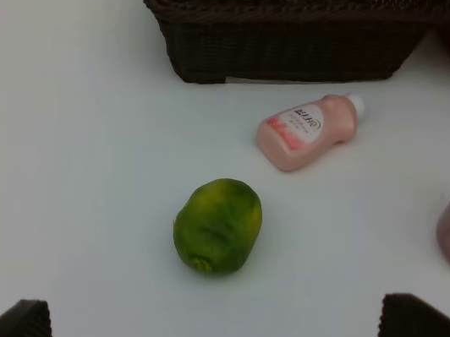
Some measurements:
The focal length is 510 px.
The dark basket at 266,31 lies roughly thirty-seven centimetres from the fingertips.
The straight-line distance between the gripper tips and the pink bottle at 299,134 is thirty-three centimetres.
To be level with the green fruit, the gripper must still advance twenty-two centimetres.
I need to move sideways to line up with the green fruit, and the move is one centimetre to the right.
